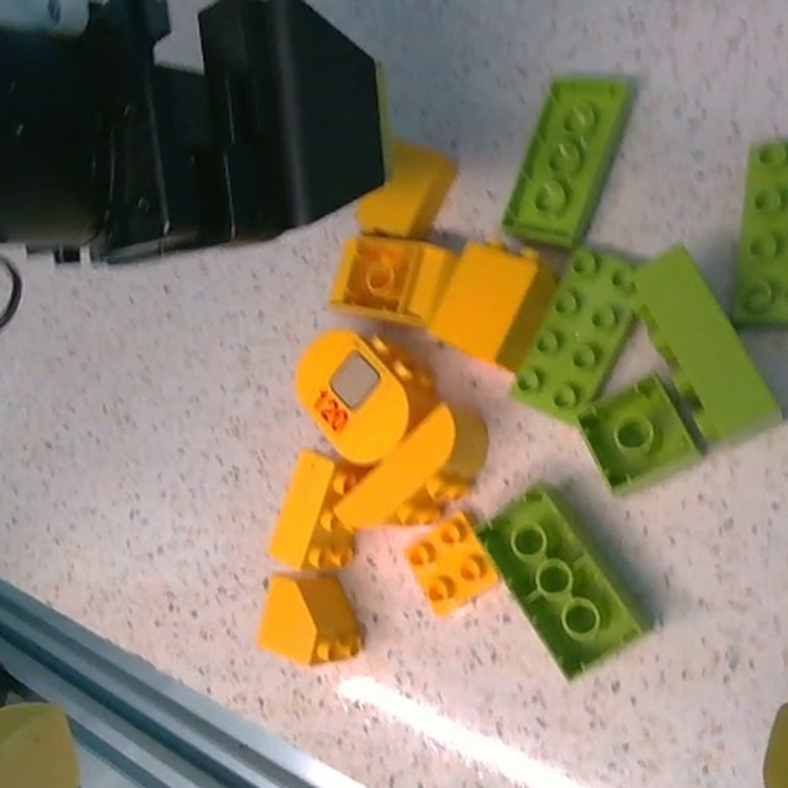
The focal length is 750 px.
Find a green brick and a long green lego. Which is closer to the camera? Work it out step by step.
Green brick: at (576, 602), depth ≈ 25.5 cm
Long green lego: at (580, 131), depth ≈ 28.5 cm
Comparison: 25.5 < 28.5
Closer: green brick
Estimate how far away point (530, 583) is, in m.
0.270
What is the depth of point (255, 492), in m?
0.358
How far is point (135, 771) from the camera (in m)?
0.379
